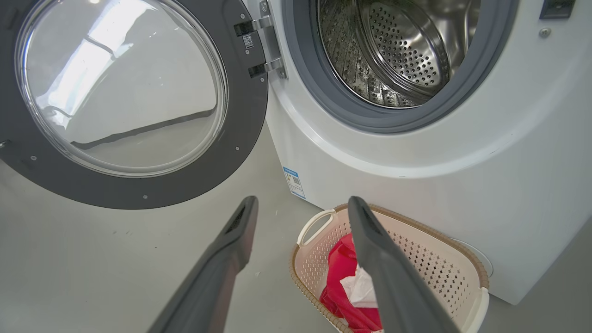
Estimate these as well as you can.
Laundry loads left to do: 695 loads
> Which is farther from the spot the photo was taken from, point x=67, y=18 or the washing machine door located at x=125, y=92?
Probably the washing machine door located at x=125, y=92.
> Estimate how far from the lens the bare steel drum located at x=393, y=46 is.
60.0 cm or so.
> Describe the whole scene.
A white front-loading washing machine stands on a grey floor with its round door swung open and its metal drum showing. Below it is a light-coloured basket holding red and white fabric. Two dark gripper fingers reach in from the bottom of the view.
> Relative to the camera, is the white washing machine located at x=439, y=148 nearer than point x=481, y=133? Answer yes or no.
No.
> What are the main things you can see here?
Washing machine, laundry basket, clothes, gripper fingers
> Now find how far the washing machine door located at x=125, y=92 is from the bare steel drum located at x=393, y=46.
They're about 62.3 cm apart.
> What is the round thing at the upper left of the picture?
An open washing machine door
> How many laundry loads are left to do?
695 loads
